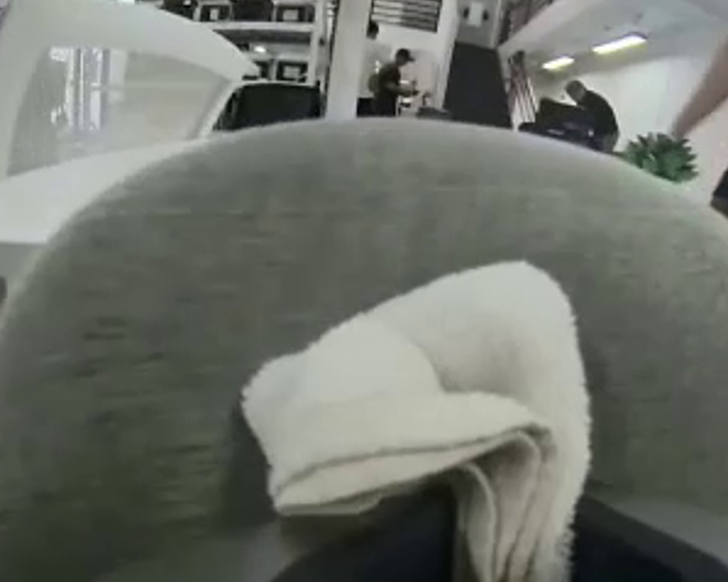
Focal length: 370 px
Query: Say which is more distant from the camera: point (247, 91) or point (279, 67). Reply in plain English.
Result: Point (279, 67) sits farther back.
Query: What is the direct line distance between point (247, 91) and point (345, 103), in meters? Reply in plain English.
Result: Estimated: 1.18 metres.
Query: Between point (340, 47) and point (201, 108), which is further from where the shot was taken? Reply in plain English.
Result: Point (340, 47), I'd say.
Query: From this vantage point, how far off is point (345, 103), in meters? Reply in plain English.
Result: Approximately 3.01 metres.
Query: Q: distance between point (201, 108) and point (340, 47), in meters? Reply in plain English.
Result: About 2.86 metres apart.
